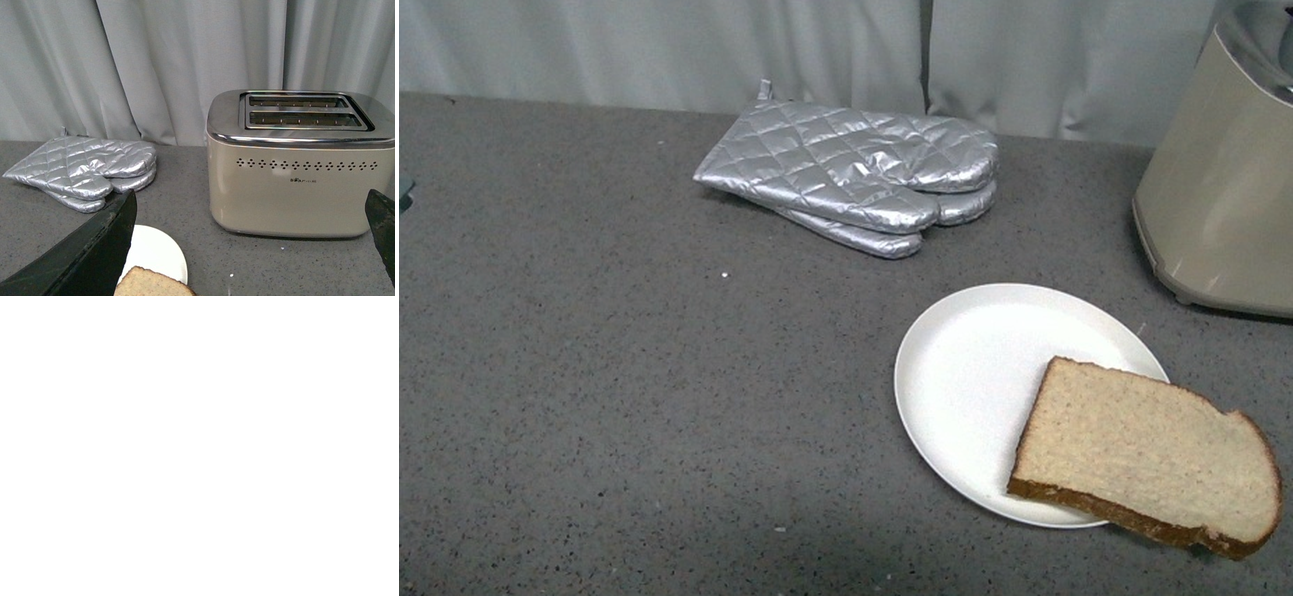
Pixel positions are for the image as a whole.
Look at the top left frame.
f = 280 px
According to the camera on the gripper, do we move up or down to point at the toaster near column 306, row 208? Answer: Down
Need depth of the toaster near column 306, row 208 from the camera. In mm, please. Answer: 363 mm
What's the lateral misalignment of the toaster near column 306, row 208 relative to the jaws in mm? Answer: Right by 101 mm
